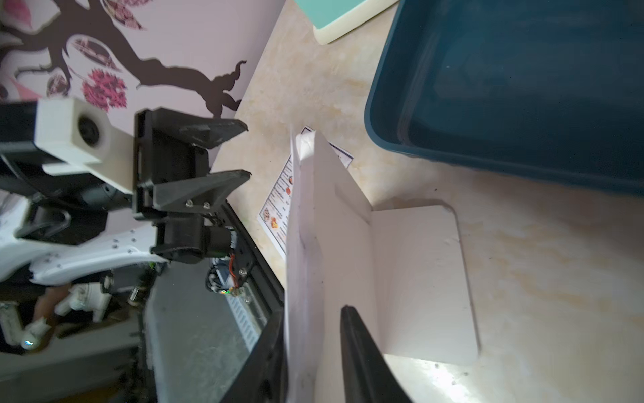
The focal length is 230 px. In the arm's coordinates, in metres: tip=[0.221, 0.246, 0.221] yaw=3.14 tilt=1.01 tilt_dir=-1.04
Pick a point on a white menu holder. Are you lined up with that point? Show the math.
White menu holder: pixel (414, 314)
Where the gripper would land if lowered vertically: (315, 322)
Error right in the image ≈ -0.024 m (measured in the arm's xy plane; from this camera angle, the point appears right of the landing spot)
Error up in the image ≈ -0.015 m (measured in the arm's xy plane; from this camera angle, the point appears above the landing spot)
Image right, in the arm's axes = (cos(yaw), sin(yaw)) = (cos(3.14), sin(3.14)) = (-1.000, 0.002)
Image up, in the arm's axes = (-sin(yaw), cos(yaw)) = (-0.002, -1.000)
Move = error right × image right + error up × image up = -0.024 × (-1.000, 0.002) + (-0.015) × (-0.002, -1.000) = (0.024, 0.015) m
New position = tip + move = (0.221, 0.246) + (0.024, 0.015) = (0.245, 0.261) m
Distance to move = √(0.024² + 0.015²) = 0.028 m
Lined up (within 0.02 m)? 0.028 ≥ 0.02, so no
